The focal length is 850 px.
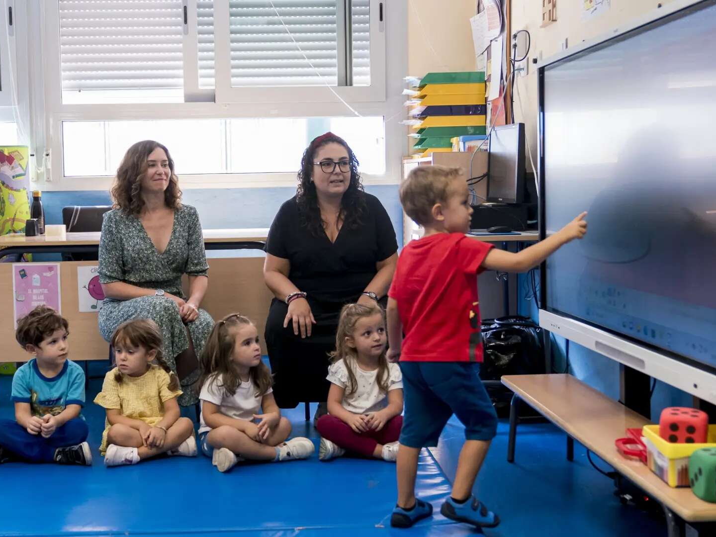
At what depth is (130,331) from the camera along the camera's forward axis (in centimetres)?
293

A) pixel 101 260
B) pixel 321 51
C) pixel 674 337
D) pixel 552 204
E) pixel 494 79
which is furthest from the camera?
pixel 321 51

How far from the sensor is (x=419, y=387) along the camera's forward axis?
88.5 inches

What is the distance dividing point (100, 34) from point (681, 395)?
3.93 meters

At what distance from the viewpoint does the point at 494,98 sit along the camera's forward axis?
421cm

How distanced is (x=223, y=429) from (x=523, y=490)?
3.26ft

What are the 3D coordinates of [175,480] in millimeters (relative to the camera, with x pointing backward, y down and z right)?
(-2722, 680, -586)

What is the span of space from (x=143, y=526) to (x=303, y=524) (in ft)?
1.42

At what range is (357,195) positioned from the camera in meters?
3.38

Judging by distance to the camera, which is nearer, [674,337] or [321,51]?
[674,337]

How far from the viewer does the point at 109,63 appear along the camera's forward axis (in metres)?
5.01

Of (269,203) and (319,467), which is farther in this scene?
(269,203)

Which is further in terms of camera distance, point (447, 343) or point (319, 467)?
point (319, 467)

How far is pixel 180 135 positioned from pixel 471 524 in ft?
11.6

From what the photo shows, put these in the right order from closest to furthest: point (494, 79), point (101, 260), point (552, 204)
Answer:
1. point (552, 204)
2. point (101, 260)
3. point (494, 79)

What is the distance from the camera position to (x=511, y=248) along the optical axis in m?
3.85

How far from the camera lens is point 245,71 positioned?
16.5ft

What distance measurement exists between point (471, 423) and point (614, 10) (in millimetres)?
1617

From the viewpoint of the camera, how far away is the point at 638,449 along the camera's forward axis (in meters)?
1.90

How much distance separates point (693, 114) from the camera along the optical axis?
1.88 m

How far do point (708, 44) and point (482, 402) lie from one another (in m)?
0.99

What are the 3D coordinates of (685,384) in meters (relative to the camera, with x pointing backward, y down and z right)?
(-1.88, 0.26, 0.72)

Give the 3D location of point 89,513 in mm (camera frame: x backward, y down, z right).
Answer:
(-2390, 694, -760)
